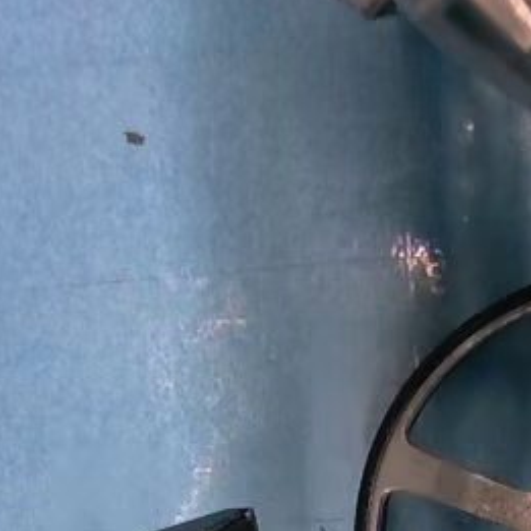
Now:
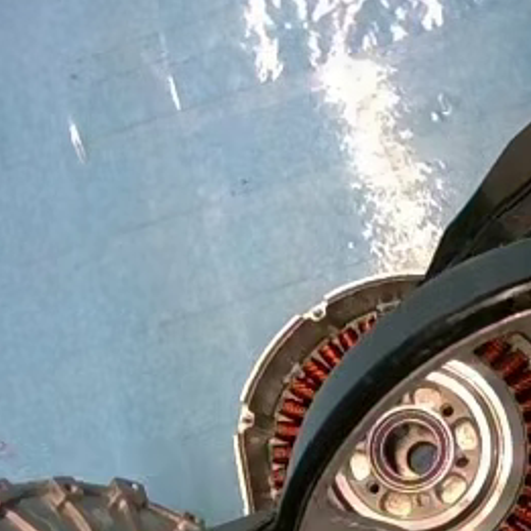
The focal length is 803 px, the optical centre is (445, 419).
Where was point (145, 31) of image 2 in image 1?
out of view
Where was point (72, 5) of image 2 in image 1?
out of view
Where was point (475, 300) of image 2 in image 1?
moved
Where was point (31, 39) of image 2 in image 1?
out of view
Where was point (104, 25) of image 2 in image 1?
out of view
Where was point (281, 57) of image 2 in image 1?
out of view
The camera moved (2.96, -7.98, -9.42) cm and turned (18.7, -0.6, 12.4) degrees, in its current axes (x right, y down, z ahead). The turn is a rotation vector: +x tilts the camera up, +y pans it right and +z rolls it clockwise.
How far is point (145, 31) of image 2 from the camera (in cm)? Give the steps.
Match in image 1: out of view, so can't triangulate
Estimated depth: about 26.1 cm
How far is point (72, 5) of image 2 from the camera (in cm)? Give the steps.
Match in image 1: out of view, so can't triangulate
Estimated depth: about 26.5 cm
